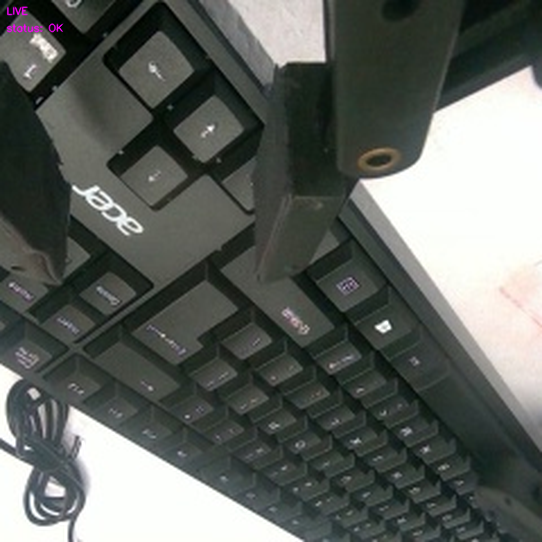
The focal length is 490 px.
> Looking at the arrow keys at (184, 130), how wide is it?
0.017 meters
